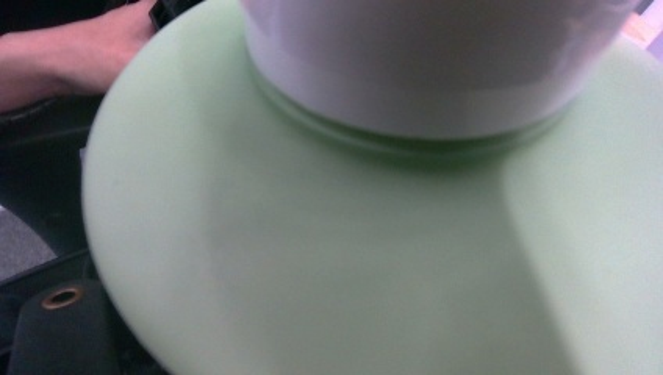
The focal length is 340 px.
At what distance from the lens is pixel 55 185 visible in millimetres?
339

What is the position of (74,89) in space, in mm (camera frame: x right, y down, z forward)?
(-203, -77, 266)

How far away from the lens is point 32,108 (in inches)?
10.85

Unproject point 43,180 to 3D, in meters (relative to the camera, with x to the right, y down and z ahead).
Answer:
(-0.279, -0.006, 0.327)

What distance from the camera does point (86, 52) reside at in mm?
249

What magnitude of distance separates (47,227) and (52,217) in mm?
19

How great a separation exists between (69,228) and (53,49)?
23.6cm

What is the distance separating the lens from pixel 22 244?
0.934m

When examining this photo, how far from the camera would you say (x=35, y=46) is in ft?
0.813

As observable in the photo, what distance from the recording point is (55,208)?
367 millimetres

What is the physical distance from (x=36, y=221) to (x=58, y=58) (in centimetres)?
22.0

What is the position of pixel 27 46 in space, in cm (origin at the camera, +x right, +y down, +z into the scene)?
(-22.2, -10.3, 24.8)

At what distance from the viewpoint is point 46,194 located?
0.345 m

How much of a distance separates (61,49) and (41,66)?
20 millimetres

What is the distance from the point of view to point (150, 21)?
239 mm

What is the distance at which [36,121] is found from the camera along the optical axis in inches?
11.17
